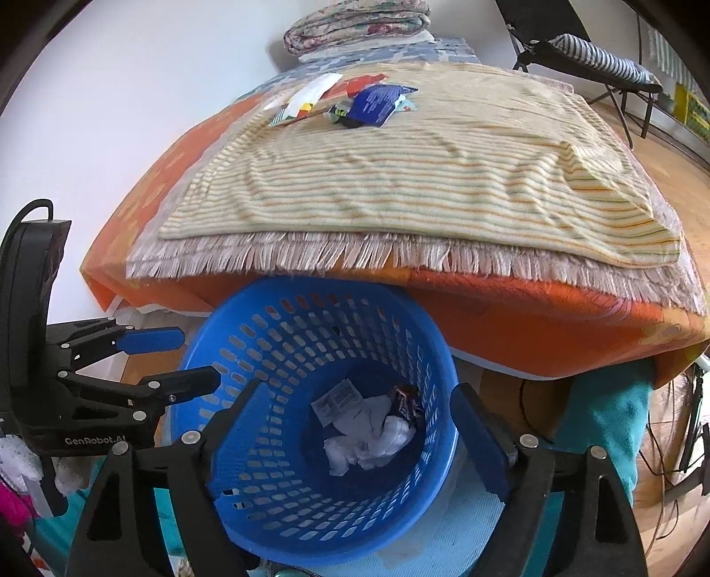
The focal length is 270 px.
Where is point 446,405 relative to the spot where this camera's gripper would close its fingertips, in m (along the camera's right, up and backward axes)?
(0.056, -0.025, -0.031)

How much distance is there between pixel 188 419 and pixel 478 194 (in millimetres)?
314

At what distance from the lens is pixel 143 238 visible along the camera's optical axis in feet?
0.936

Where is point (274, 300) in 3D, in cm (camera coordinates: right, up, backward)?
(-8.5, 0.8, -27.1)

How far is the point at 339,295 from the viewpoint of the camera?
260 millimetres

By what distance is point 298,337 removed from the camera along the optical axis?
0.332 m

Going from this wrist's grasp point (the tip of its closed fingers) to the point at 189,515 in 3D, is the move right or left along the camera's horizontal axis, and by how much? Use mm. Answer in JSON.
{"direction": "left", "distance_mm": 40}

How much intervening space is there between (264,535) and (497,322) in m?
0.251

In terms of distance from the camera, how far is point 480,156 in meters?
0.182

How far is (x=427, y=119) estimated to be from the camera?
22.9cm

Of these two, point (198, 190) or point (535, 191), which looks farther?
point (198, 190)

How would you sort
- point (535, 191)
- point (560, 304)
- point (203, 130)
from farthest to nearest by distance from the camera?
point (203, 130) → point (535, 191) → point (560, 304)

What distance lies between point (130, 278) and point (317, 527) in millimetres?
363

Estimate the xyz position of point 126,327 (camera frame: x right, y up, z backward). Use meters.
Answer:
(-0.175, -0.014, -0.153)

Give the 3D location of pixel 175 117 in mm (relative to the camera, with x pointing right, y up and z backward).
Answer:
(-673, 708, -652)

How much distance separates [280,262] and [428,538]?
1.319ft

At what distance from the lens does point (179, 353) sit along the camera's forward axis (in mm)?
596

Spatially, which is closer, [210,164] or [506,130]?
[506,130]

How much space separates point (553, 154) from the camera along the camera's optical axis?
164 millimetres

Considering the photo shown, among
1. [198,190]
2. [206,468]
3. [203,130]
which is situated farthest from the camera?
[203,130]

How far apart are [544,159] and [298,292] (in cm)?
26.4

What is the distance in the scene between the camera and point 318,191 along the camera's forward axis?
20.3cm

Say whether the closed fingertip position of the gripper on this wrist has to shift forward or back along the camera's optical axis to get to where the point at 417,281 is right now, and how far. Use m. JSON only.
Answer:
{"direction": "forward", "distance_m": 0.026}

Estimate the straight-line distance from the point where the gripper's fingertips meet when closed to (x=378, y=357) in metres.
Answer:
0.236

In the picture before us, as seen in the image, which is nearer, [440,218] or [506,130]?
[440,218]

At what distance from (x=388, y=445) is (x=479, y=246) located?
0.282m

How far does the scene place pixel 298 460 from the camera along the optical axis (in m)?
0.349
